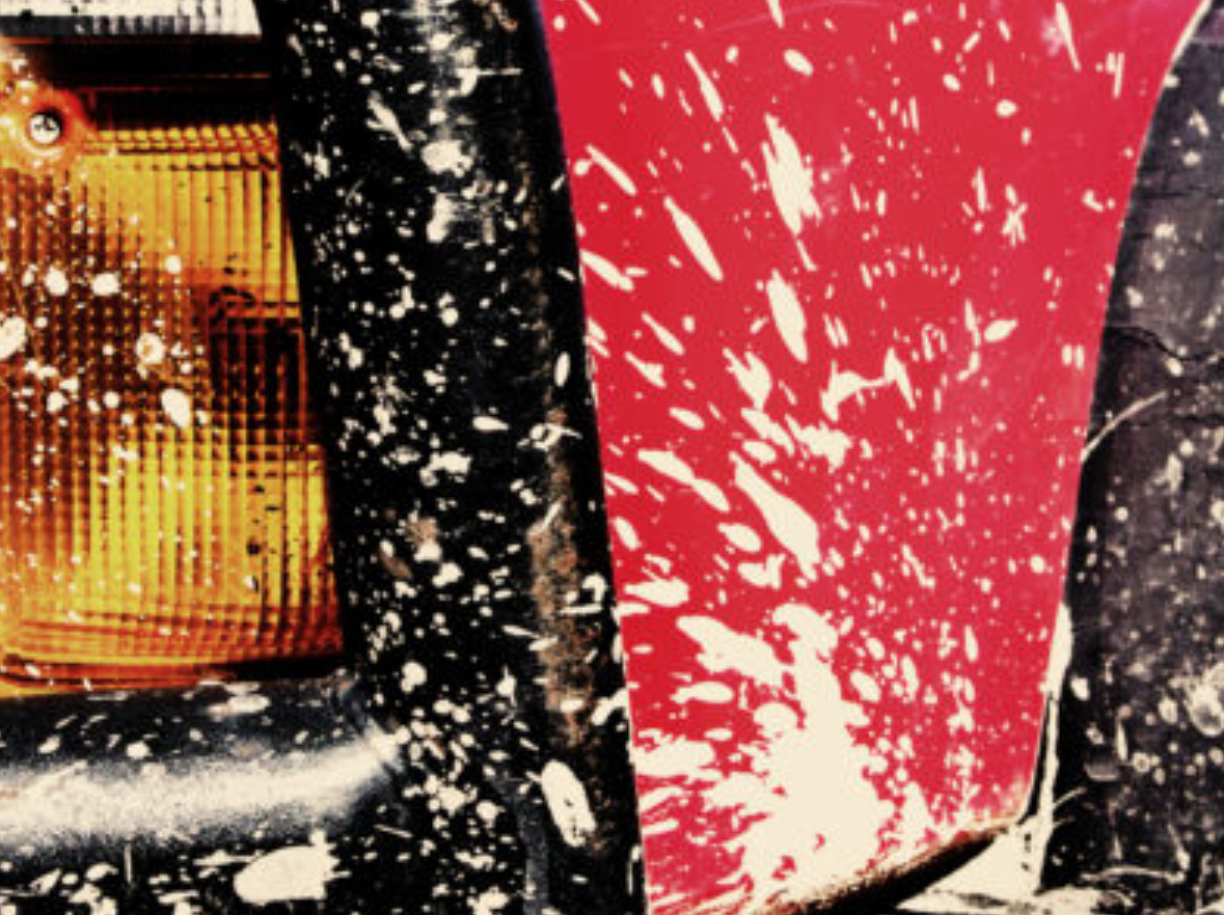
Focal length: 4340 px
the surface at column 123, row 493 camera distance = 99.1 cm.
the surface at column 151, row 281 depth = 98.6 cm.
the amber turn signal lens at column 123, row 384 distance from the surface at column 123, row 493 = 2.5 cm.
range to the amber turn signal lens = 98.7 cm.
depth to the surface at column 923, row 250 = 107.7 cm.
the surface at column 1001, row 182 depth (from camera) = 110.5 cm.
